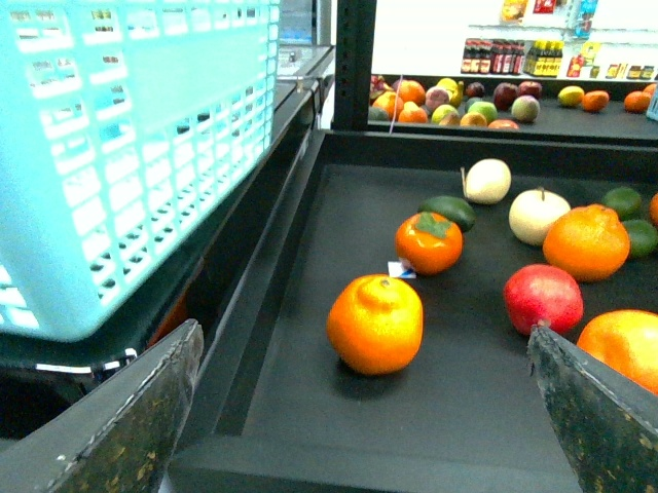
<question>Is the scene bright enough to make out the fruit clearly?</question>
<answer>Yes, the scene is well lit and the fruit is easy to make out.</answer>
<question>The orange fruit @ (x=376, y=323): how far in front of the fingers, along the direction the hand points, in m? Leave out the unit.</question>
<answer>0.224</answer>
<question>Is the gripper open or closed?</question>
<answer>The gripper is open, with its two fingers far apart.</answer>
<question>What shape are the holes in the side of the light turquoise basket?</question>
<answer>The holes are roughly rectangular with rounded corners.</answer>
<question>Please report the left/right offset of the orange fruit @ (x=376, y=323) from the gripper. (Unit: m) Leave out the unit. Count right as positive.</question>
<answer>+0.037</answer>
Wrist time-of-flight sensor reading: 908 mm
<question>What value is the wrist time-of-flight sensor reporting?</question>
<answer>The wrist time-of-flight sensor is reporting 908 mm.</answer>
